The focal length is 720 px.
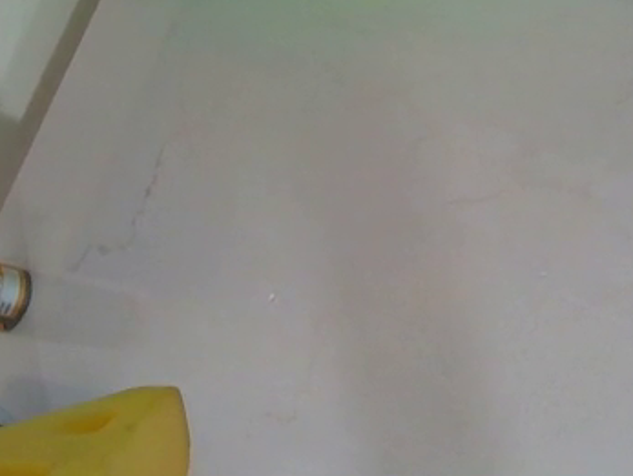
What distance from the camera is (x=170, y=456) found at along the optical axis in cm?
9.5

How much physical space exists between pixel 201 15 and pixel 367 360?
1.090 ft

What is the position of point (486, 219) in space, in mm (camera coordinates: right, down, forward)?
(88, -9, 363)

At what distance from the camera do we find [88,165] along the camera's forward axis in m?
0.620

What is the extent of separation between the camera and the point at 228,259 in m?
0.479

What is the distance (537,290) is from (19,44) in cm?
60.1

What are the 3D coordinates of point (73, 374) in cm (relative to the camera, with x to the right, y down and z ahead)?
(-17.2, 9.7, 55.2)

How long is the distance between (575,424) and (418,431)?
0.265ft

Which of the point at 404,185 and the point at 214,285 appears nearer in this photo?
the point at 404,185

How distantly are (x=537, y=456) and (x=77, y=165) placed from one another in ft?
1.517

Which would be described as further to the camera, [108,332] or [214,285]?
[108,332]

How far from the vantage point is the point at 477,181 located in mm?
373

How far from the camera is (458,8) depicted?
0.411 metres

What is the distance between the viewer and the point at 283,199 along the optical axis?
46.1 cm

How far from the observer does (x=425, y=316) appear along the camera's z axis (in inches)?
14.65

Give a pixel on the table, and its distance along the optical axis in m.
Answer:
(467, 243), 0.367 m

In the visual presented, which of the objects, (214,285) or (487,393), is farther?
(214,285)

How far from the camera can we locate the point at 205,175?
0.519 m
